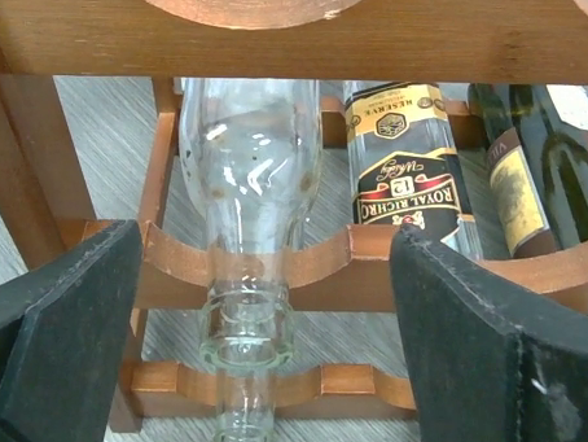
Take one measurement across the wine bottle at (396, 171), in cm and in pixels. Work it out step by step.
Physical size ~ 6.1 cm
Edges: (351, 176), (460, 166)
Size in pixels = sqrt((460 - 351)**2 + (176 - 166)**2) = 109 px
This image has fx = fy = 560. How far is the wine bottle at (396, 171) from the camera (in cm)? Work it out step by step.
Depth = focal length * physical size / size in pixels = 560 * 6.1 / 109 = 31.3 cm
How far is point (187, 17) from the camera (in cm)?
12.0
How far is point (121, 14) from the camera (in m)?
0.119
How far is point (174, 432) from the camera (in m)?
0.291
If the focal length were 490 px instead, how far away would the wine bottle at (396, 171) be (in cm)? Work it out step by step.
Depth = focal length * physical size / size in pixels = 490 * 6.1 / 109 = 27.4 cm
